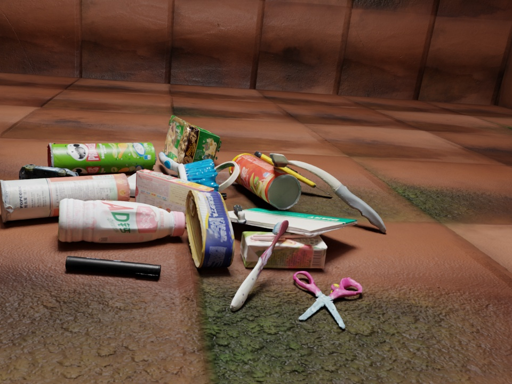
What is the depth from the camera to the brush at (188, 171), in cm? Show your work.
Edge pixels: (158, 155), (216, 175)
Real span parallel to the image plane ≈ 13.4 cm
Span in pixels = √((216 − 158)² + (175 − 155)²) = 61 px
Focal length ≈ 490 px
Distance = focal length × real span ÷ span in pixels = 490 × 13.4 ÷ 61 = 107.6 cm
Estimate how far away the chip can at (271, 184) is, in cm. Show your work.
Edge pixels: (233, 160), (300, 195)
Real span parallel to the image plane ≈ 15.6 cm
Span in pixels = √((300 − 233)² + (195 − 160)²) = 76 px
Distance = focal length × real span ÷ span in pixels = 490 × 15.6 ÷ 76 = 100.6 cm
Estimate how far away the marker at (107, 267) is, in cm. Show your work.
Edge pixels: (65, 263), (160, 272)
Real span parallel to the image plane ≈ 13.3 cm
Span in pixels = √((160 − 65)² + (272 − 263)²) = 95 px
Distance = focal length × real span ÷ span in pixels = 490 × 13.3 ÷ 95 = 68.6 cm
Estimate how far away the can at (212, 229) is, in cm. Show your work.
Edge pixels: (206, 191), (213, 267)
Real span parallel to the image plane ≈ 11.7 cm
Span in pixels = √((213 − 206)² + (267 − 191)²) = 76 px
Distance = focal length × real span ÷ span in pixels = 490 × 11.7 ÷ 76 = 75.4 cm
